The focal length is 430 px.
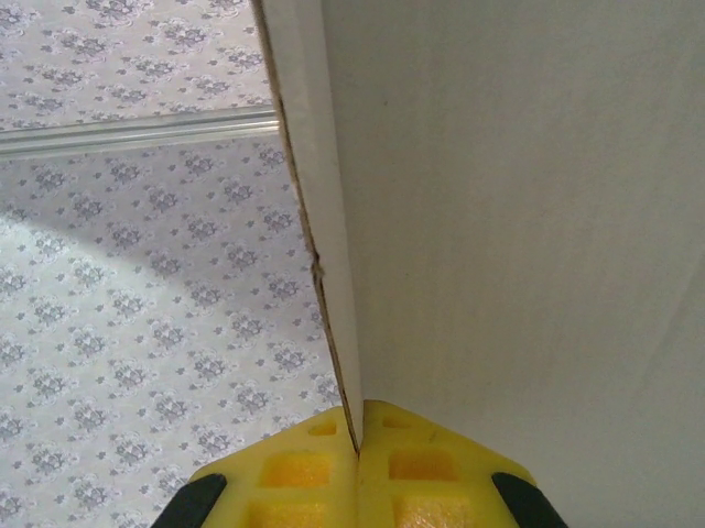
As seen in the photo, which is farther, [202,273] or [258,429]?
[202,273]

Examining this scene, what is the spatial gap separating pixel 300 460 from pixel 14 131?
90.3 cm

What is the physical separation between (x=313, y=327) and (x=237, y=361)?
0.440ft

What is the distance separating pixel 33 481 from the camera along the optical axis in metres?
0.658

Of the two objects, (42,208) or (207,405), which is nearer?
(207,405)

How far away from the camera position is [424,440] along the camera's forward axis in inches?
2.91

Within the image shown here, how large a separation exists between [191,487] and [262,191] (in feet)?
2.350

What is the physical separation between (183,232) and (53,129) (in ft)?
0.932

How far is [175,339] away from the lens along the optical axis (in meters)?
0.701

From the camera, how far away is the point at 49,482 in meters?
0.658

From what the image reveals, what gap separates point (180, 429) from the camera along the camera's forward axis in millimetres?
676

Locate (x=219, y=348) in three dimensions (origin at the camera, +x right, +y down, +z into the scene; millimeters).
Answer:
(-219, 136, 699)

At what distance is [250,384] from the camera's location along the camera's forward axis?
0.689m

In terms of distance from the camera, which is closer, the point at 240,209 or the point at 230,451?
the point at 230,451

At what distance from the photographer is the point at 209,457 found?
66.9 cm

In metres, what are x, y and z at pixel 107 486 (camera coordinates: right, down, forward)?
(-0.381, 0.344, 0.658)

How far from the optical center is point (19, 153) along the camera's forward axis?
74.9cm

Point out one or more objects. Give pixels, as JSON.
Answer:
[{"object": "broad box wall", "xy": [518, 220]}]
